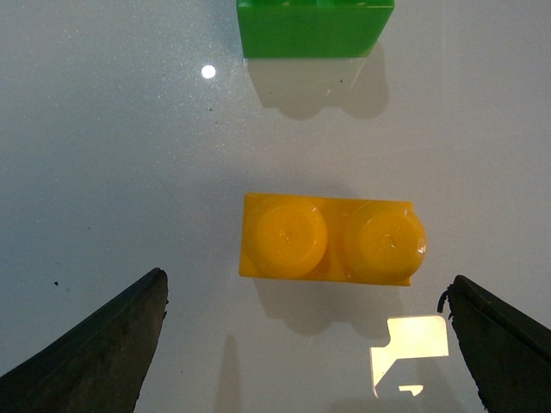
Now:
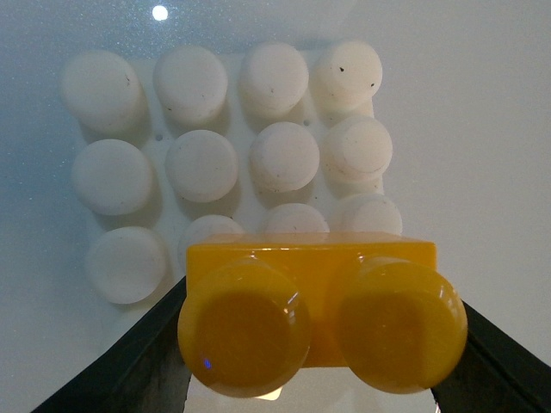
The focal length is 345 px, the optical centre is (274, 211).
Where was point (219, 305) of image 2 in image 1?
moved
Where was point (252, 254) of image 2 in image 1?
moved
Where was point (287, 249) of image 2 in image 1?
moved
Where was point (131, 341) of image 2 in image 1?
on the gripper
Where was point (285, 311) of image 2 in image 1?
moved
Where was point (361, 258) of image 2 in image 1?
moved
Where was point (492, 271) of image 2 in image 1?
out of view
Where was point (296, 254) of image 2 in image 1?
moved
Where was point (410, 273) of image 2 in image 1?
moved
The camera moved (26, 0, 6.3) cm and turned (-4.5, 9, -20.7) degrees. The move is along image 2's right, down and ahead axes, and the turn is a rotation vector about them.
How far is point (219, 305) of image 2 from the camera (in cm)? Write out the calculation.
In image 1: it moved, so can't triangulate
Depth by eye: about 6.2 cm
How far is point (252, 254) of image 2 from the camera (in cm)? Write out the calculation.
In image 1: it moved, so can't triangulate
Depth by eye: about 7.6 cm
